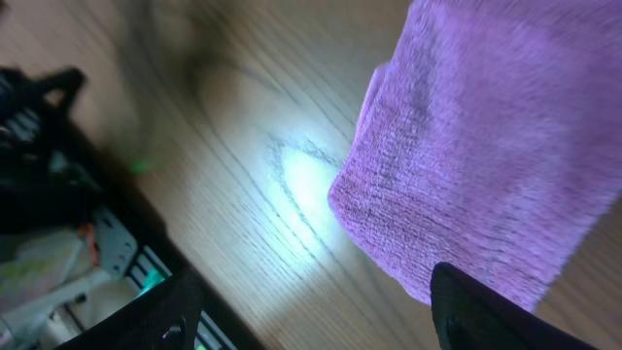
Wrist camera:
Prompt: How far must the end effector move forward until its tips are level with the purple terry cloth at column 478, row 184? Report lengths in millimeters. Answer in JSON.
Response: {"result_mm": 109}

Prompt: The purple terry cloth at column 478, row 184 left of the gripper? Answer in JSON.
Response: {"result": false}

